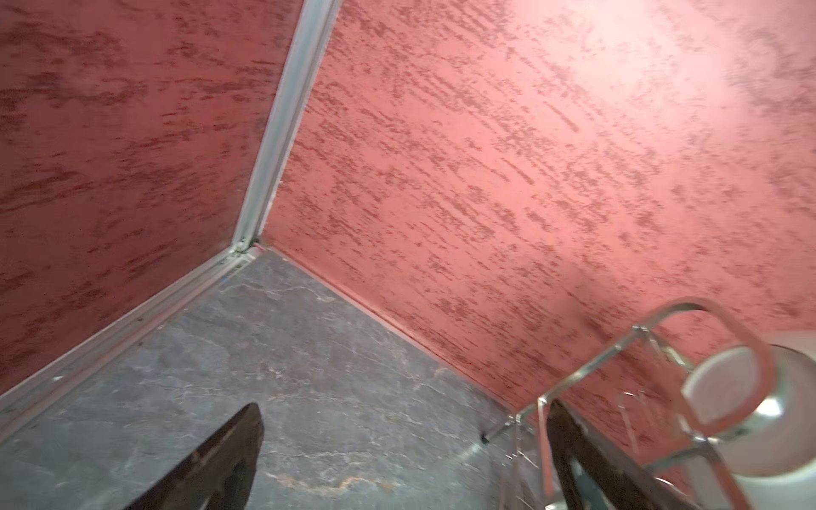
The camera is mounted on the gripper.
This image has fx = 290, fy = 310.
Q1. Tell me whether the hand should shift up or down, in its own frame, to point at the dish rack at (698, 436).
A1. down

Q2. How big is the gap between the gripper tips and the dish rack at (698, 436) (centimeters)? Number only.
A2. 32.9

